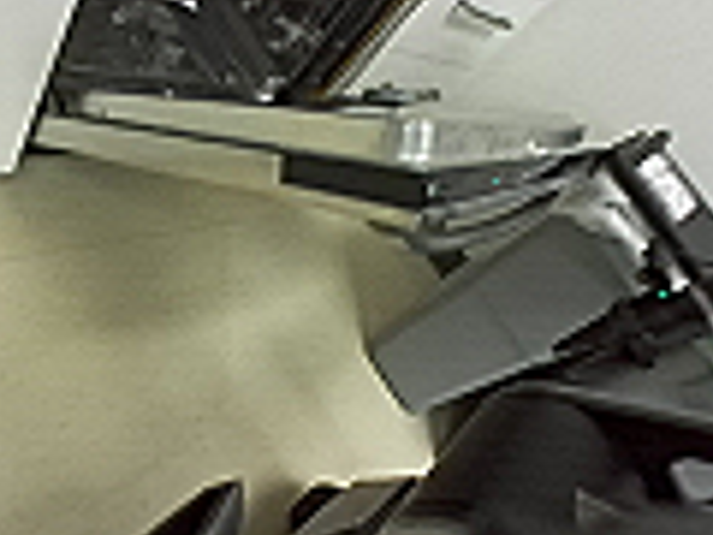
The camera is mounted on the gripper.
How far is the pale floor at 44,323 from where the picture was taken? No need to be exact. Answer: 32 in
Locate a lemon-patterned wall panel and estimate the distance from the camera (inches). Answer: Not in view
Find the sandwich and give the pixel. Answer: Not in view
